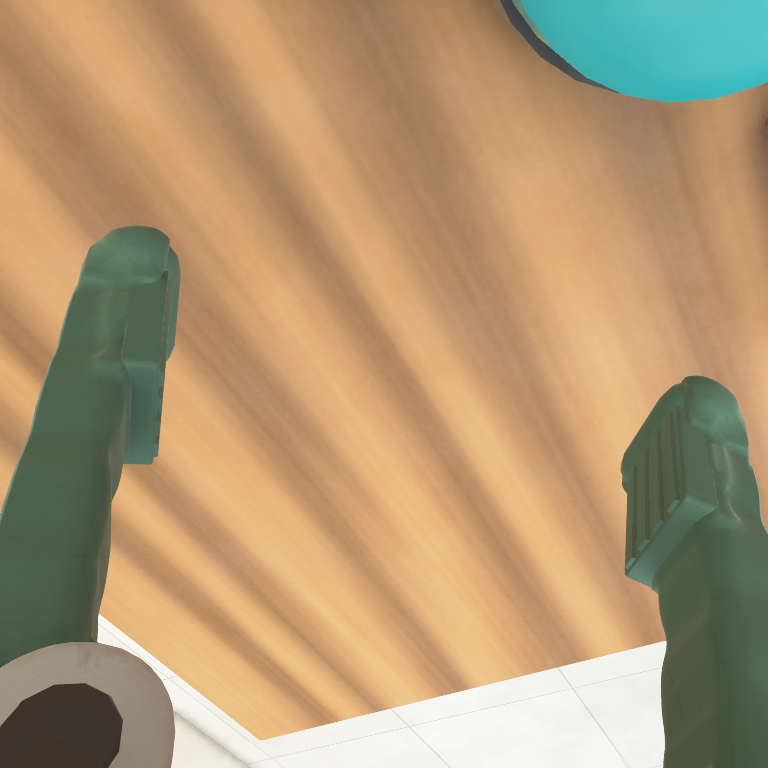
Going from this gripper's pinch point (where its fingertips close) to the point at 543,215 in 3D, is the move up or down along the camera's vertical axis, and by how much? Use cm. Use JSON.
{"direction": "up", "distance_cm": 4.2}

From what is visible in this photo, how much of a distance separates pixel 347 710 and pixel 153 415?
0.943 feet

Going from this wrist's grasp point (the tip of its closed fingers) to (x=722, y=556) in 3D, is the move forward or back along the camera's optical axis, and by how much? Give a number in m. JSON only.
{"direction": "back", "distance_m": 0.040}

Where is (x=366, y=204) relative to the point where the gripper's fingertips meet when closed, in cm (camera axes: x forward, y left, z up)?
(4.3, 1.2, 4.5)

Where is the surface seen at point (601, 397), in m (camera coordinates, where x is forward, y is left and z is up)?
(0.210, -0.073, -0.005)

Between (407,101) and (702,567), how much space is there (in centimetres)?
12.8

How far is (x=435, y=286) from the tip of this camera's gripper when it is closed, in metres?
0.061

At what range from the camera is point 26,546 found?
6.6cm

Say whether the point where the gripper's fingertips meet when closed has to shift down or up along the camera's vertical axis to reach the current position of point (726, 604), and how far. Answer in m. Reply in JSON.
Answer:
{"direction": "down", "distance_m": 0.036}

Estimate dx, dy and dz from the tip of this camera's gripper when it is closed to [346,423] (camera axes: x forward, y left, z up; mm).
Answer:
(88, 21, -19)

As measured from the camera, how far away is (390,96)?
16.2cm

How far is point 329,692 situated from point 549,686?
1582 mm

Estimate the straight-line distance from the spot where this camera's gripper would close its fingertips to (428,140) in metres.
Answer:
0.068

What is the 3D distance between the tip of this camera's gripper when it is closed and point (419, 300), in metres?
0.062

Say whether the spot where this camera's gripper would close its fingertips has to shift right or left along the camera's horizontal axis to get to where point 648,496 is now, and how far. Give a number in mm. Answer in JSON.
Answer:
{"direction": "right", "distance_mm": 43}

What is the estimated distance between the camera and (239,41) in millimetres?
157

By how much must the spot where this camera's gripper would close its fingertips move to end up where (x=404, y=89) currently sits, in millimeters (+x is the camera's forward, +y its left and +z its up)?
(25, 2, 70)

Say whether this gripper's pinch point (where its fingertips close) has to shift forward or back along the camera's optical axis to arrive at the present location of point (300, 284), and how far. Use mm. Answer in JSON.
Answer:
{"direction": "forward", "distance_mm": 58}

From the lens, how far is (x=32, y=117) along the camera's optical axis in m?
0.170

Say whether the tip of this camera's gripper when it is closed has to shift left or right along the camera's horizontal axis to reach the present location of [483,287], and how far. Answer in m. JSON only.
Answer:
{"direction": "right", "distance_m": 0.023}
